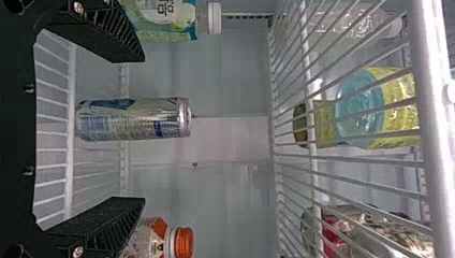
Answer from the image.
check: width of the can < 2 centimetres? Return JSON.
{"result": false}

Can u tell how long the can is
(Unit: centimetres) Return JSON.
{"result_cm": 13.4}

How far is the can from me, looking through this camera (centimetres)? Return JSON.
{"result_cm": 27.4}

